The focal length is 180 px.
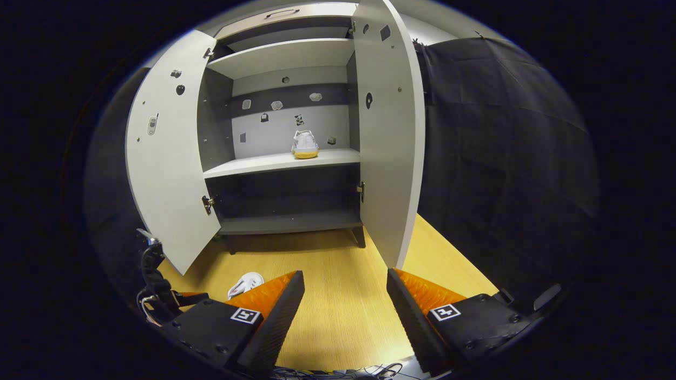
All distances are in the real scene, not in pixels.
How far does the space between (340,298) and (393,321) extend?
0.149 m

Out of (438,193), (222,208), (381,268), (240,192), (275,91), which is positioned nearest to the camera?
(381,268)

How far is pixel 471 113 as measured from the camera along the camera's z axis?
619 millimetres

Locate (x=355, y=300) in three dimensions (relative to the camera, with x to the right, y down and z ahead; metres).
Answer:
(0.042, 0.303, 0.335)

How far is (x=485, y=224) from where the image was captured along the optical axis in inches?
25.65

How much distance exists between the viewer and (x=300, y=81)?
564 millimetres

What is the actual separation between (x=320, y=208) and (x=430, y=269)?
42.4 centimetres

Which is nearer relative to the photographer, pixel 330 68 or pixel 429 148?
pixel 330 68

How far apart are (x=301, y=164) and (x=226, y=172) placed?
0.216 metres

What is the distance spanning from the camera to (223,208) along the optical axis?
50.6 centimetres

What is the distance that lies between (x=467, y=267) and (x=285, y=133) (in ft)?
2.861

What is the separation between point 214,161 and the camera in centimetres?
46.6

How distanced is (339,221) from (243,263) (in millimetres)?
357

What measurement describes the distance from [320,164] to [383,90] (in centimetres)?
24.3

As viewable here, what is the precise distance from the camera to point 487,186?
63.2 cm

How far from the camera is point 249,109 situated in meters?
0.578

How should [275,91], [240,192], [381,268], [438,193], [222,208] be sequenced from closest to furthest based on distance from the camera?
[381,268]
[222,208]
[275,91]
[240,192]
[438,193]

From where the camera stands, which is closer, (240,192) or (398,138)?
(398,138)

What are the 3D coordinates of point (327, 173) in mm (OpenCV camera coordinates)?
(-44, -81, 733)

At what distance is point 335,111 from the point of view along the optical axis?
24.79 inches

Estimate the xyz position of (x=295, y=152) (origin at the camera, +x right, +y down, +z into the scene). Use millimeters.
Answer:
(-115, -115, 448)

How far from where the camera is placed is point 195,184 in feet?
1.134
